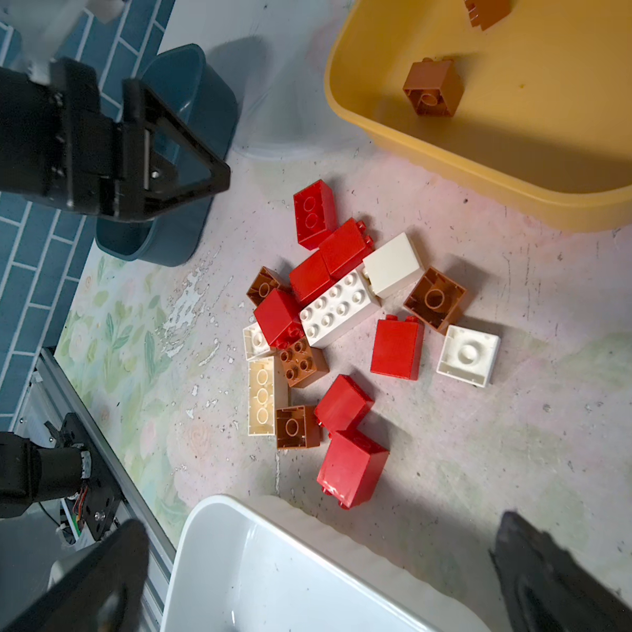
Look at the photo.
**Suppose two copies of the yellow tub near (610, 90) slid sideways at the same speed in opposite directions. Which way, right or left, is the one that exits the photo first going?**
right

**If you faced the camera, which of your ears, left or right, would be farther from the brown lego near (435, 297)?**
right

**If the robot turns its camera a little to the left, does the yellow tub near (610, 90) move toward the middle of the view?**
no

